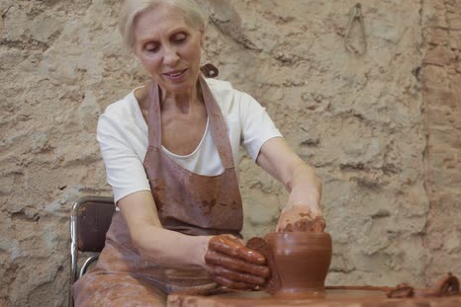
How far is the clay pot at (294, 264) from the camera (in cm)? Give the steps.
Opposite edges: (265, 256), (331, 256)
Physical size ≈ 15.1 cm
Size in pixels = 331 - 265 = 66 px
Focal length ≈ 700 px
Depth = focal length * physical size / size in pixels = 700 * 15.1 / 66 = 160.2 cm
